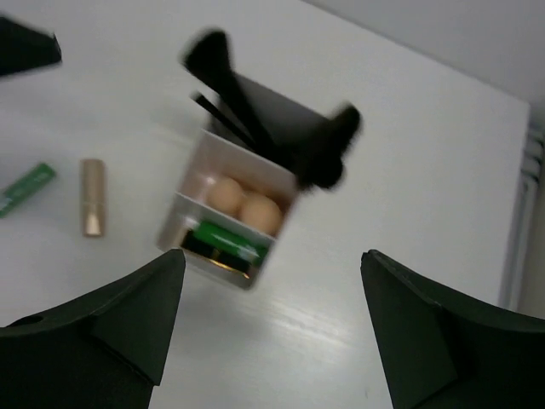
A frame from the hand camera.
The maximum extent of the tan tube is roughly 79 millimeters.
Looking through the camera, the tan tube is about 338 millimeters away.
